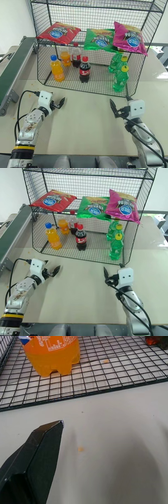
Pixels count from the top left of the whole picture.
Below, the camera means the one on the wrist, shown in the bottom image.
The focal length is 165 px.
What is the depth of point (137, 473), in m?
0.112
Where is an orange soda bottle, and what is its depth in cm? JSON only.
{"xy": [48, 342], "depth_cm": 16.8}
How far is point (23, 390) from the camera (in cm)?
19.1
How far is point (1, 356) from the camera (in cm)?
24.7
